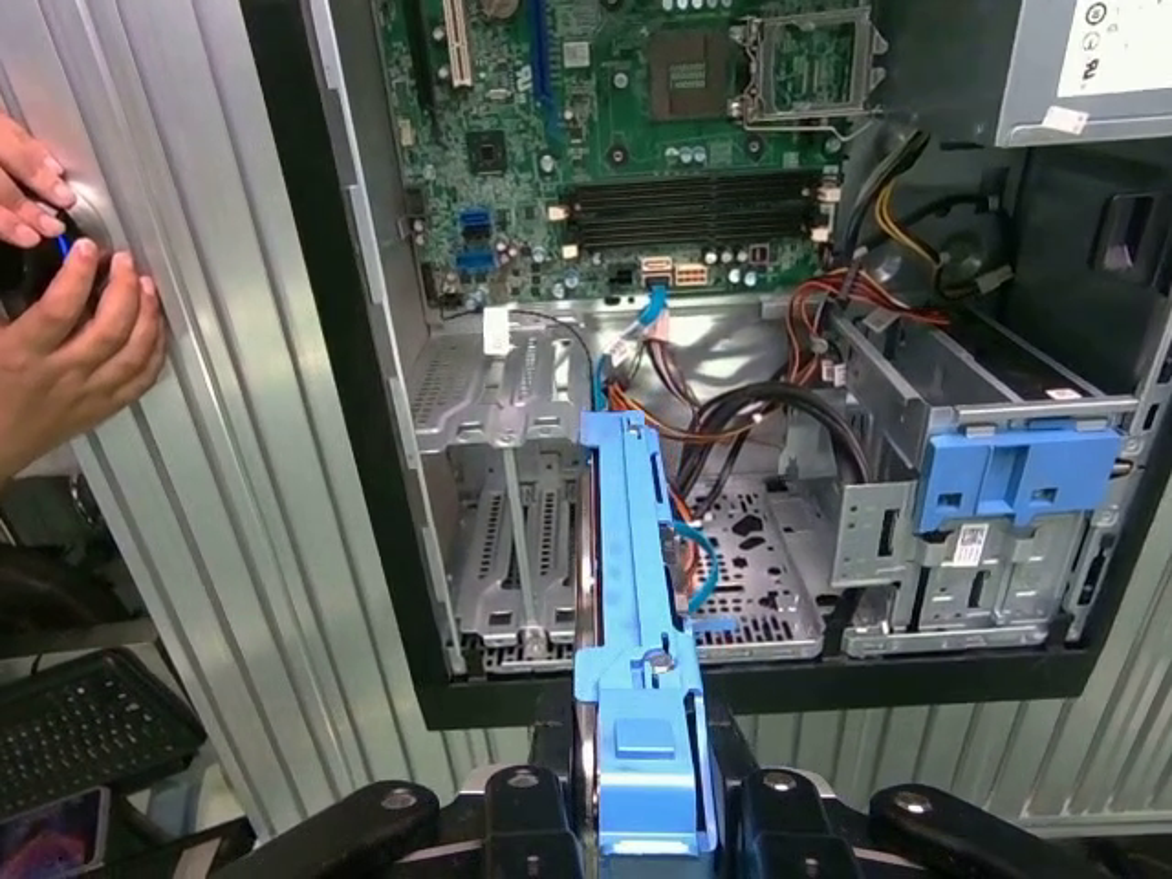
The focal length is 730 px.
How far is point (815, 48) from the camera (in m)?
0.372
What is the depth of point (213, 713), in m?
0.645
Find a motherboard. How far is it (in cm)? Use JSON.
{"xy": [599, 147], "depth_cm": 39.7}
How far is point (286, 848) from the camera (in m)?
0.095
